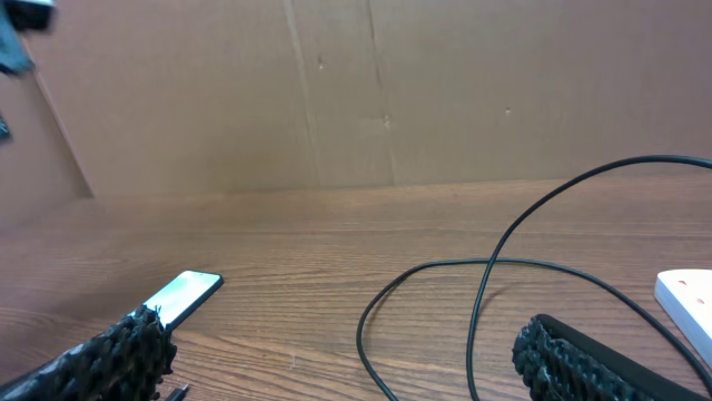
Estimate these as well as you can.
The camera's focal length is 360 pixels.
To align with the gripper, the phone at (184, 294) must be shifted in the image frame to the right.
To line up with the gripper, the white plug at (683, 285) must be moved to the left in this image.
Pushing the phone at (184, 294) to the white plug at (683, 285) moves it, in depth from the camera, closer
